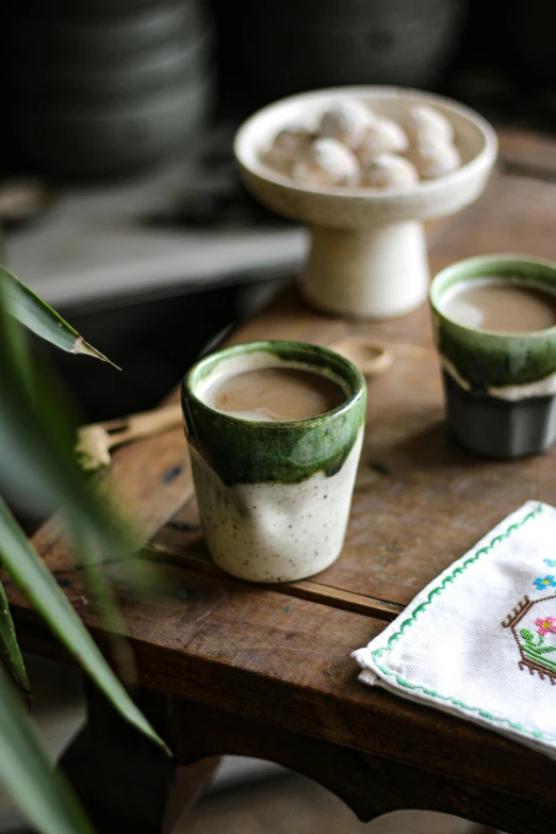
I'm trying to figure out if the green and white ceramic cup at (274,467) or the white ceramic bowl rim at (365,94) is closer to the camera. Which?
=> The green and white ceramic cup.
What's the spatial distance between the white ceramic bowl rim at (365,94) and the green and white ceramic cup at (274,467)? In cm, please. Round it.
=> 33 cm.
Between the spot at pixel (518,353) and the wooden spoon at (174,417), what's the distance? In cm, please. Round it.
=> 17 cm.
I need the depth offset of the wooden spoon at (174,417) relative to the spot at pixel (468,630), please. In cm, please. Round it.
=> 13 cm.
